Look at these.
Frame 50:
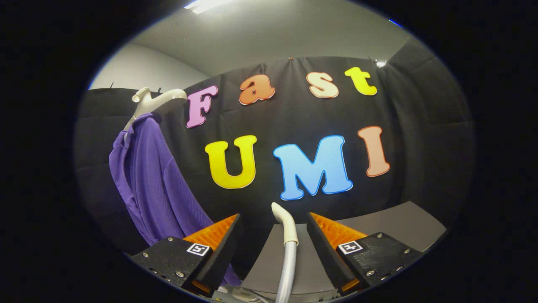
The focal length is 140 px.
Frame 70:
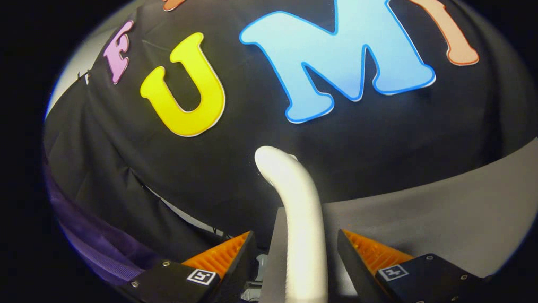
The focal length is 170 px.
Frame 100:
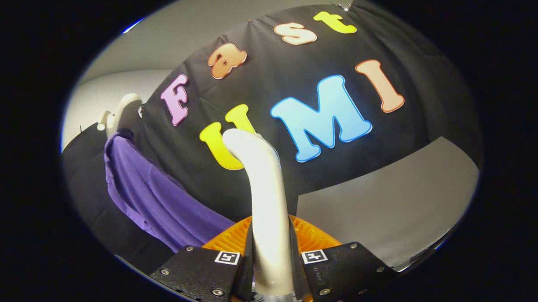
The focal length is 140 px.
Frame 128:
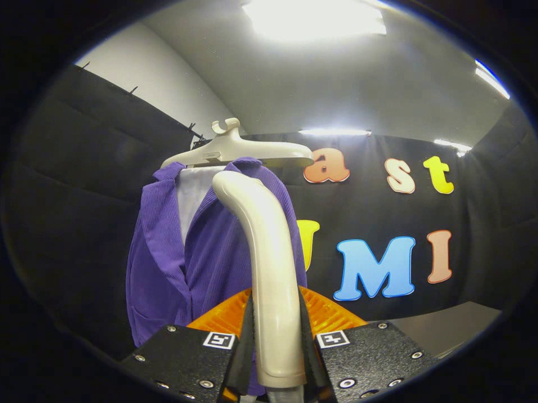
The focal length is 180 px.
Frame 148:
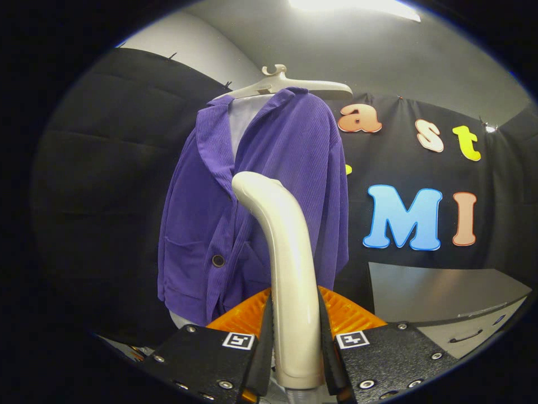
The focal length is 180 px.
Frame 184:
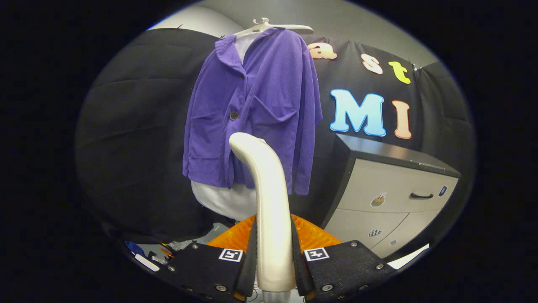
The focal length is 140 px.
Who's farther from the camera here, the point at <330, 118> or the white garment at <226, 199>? That's the point at <330, 118>.
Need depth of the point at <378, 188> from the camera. Its depth is about 22.3 cm.
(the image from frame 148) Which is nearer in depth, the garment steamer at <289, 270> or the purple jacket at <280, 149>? The garment steamer.
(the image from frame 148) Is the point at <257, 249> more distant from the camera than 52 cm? nope
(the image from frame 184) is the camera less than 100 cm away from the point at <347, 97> yep
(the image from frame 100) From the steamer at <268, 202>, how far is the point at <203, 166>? I'd say 72.7 cm.
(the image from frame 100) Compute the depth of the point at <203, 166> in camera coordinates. Around 74.3 cm.
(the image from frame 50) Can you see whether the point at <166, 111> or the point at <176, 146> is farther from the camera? That's the point at <176, 146>.
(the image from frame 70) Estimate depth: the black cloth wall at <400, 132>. 31.5 cm.
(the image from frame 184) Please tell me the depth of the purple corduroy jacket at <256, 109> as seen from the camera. Somewhere near 27.5 cm.
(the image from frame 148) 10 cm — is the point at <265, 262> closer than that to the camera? nope
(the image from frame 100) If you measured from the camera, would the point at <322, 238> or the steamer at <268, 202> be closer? the point at <322, 238>
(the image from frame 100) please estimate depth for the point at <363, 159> It's 50.7 cm away.
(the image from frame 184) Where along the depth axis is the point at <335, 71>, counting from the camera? Roughly 64.8 cm.
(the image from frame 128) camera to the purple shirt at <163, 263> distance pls Roughly 24.3 cm.
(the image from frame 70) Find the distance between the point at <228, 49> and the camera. The point at <228, 49> sits about 33.3 cm away.
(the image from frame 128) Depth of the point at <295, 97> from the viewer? The point at <295, 97> sits about 206.9 cm away.
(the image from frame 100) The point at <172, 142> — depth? Somewhere near 75.9 cm.
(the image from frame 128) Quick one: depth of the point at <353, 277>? Around 59.9 cm.
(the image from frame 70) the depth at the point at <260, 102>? Its depth is about 39.3 cm.
